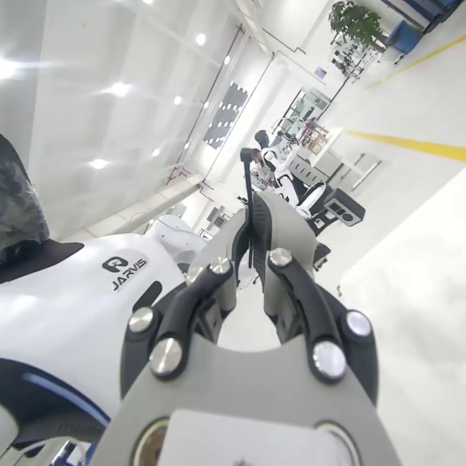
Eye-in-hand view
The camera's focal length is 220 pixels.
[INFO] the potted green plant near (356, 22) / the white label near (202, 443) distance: 5.98 m
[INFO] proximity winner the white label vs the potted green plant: the white label
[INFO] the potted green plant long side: 1.10 m
